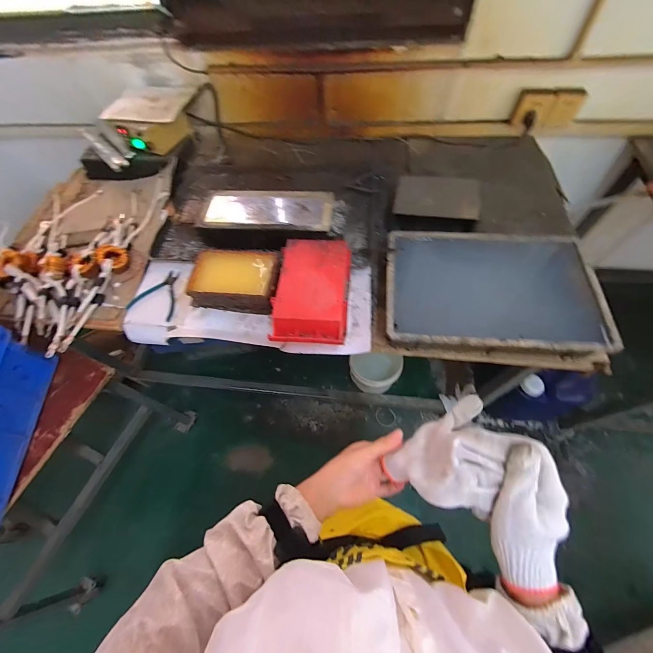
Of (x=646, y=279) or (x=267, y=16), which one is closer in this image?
(x=267, y=16)

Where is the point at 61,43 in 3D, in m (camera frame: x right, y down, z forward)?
(-0.952, -1.017, 1.104)

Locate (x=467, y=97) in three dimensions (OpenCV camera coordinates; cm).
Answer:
(44.5, -72.5, 97.2)

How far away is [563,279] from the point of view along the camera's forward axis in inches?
31.32

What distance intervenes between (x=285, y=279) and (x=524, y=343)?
49.3 centimetres

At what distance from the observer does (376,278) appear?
0.792 meters

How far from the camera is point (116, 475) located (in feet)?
4.270

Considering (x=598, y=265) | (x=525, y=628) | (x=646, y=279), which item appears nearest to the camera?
(x=525, y=628)

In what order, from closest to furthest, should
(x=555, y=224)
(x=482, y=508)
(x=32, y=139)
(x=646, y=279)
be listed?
(x=482, y=508) < (x=555, y=224) < (x=32, y=139) < (x=646, y=279)

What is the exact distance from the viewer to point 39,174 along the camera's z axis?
1.345 metres

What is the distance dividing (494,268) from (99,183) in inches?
55.98

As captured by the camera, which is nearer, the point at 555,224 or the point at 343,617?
the point at 343,617

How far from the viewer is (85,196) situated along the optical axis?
1.046 meters

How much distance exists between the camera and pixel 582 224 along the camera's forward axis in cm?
130.2

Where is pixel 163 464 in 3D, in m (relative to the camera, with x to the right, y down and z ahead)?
(-0.737, 0.621, 1.386)

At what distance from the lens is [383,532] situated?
420 millimetres

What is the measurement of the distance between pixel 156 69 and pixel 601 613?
93.51 inches

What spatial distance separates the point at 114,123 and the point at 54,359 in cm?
74.9

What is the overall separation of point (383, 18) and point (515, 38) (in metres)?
0.364

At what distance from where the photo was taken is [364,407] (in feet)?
4.698

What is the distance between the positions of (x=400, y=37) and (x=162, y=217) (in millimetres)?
860

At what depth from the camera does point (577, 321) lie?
768 mm

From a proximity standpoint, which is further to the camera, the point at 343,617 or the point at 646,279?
the point at 646,279
